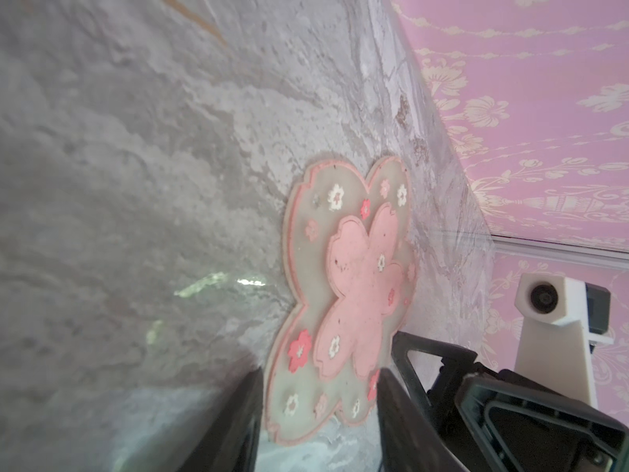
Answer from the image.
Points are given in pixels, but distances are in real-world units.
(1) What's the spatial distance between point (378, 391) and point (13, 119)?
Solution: About 11.2 cm, straight-line.
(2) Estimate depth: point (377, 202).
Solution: It's roughly 15.5 cm from the lens.
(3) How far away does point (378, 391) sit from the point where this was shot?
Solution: It's about 9.1 cm away.
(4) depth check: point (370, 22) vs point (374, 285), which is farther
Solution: Point (374, 285), it's more distant.
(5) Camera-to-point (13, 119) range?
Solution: I'd say 4.8 cm.
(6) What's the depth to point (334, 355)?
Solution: I'd estimate 13.8 cm.
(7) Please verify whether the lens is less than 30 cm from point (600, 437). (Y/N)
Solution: Y
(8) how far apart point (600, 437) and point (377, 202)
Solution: Looks like 15.2 cm.
